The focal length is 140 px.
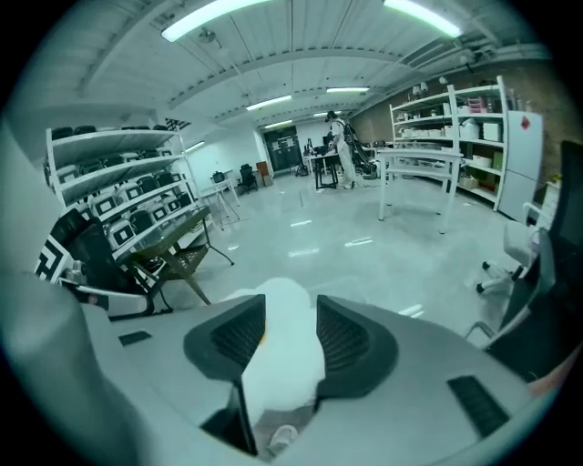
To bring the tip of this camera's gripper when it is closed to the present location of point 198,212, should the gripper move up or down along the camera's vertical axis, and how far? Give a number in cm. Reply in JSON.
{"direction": "up", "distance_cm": 18.4}

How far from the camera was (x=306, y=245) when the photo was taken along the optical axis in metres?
1.39

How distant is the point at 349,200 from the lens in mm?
2170

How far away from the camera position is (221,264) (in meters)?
1.39

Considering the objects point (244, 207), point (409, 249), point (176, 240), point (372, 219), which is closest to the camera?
point (176, 240)

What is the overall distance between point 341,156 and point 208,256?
114.86 inches

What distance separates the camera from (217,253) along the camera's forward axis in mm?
1607

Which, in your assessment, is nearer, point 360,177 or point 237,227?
point 237,227

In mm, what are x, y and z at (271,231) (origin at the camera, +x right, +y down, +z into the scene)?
(-292, 24, 1813)

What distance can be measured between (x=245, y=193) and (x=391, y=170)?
4702 mm

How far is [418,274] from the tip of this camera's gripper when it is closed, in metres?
1.15

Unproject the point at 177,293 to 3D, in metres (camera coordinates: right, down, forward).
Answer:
(-1.195, 0.660, 1.096)

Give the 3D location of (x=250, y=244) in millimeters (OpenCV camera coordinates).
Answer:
(-529, 180, 1650)

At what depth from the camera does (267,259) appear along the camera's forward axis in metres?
1.32

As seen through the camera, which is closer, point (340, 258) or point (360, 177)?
point (340, 258)

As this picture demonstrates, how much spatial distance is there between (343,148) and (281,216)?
183.8 cm

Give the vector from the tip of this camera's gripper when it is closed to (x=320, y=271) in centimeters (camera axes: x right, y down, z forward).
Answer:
(22.1, 27.7, 93.7)

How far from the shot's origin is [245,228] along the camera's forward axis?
208.6 centimetres

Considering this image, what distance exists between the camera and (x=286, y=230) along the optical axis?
175.0 centimetres

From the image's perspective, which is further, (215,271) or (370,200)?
(370,200)

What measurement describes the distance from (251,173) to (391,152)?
15.889 ft

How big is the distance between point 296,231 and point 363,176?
276.9cm

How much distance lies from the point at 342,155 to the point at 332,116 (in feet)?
2.84

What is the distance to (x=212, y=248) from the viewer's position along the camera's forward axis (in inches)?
45.62

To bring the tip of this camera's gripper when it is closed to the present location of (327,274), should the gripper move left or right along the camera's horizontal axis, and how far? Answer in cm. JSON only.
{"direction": "right", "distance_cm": 27.1}

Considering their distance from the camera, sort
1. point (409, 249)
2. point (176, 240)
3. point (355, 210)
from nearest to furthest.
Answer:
point (176, 240) < point (409, 249) < point (355, 210)

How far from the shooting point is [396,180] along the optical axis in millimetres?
2714
